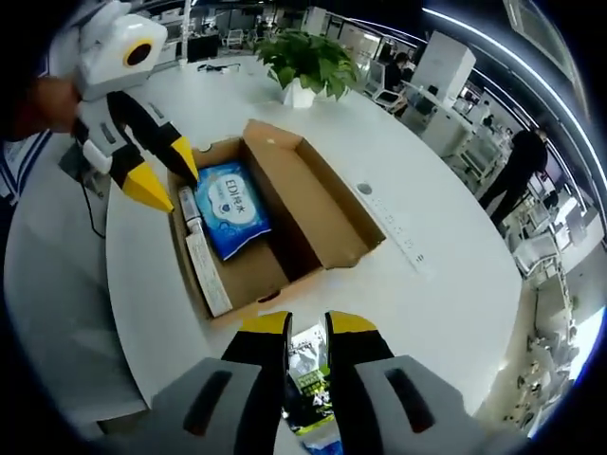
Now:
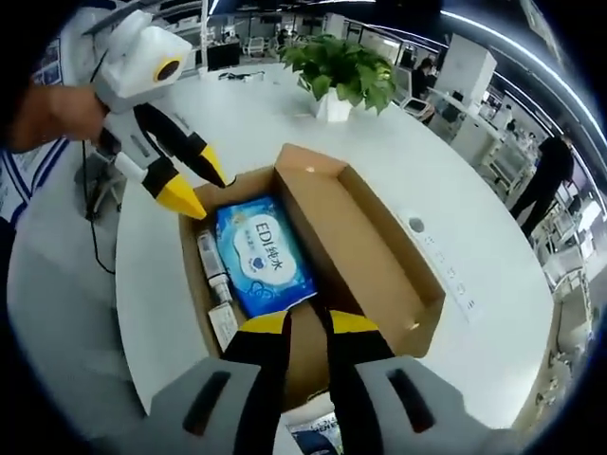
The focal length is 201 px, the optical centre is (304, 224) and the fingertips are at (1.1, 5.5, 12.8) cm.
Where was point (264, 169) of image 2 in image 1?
[233, 139]
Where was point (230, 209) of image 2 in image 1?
[206, 170]
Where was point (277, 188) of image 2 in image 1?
[244, 154]
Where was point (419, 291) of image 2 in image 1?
[362, 235]
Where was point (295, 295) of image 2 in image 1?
[253, 230]
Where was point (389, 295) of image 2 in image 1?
[335, 236]
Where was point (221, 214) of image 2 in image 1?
[199, 174]
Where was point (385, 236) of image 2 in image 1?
[333, 194]
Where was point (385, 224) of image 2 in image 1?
[332, 183]
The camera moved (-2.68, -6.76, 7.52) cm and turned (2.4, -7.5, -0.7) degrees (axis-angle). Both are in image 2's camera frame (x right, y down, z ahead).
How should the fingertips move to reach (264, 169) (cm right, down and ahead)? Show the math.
Match in image 1: (233, 139)
Lens distortion: too large to triangulate
Estimated depth: about 28.9 cm
Right of the camera: about -6.1 cm
Down from the camera: about -8.3 cm
From the fingertips = (right, down, depth) - fingertips = (-6.1, -8.3, 28.9) - (1.1, 5.5, 12.8) = (-7.2, -13.8, 16.1) cm
Between the fingers? no
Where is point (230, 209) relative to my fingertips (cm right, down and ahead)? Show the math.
Match in image 1: (206, 170)
Lens distortion: too large to triangulate
Estimated depth: about 29.6 cm
Right of the camera: about -11.4 cm
Down from the camera: about -2.2 cm
From the fingertips = (right, down, depth) - fingertips = (-11.4, -2.2, 29.6) - (1.1, 5.5, 12.8) = (-12.5, -7.7, 16.8) cm
Between the fingers? no
